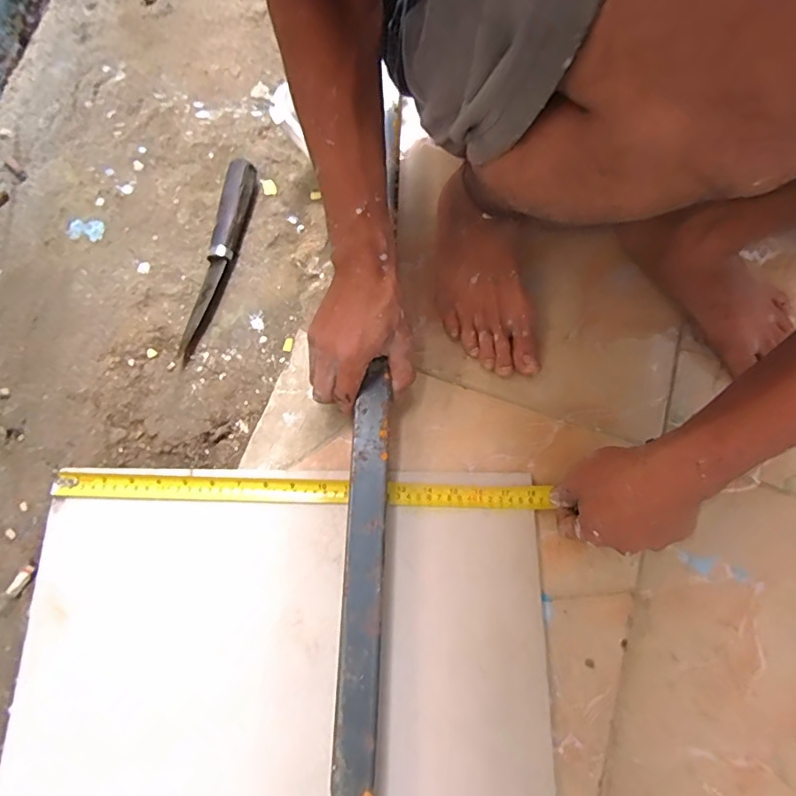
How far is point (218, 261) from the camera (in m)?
0.551
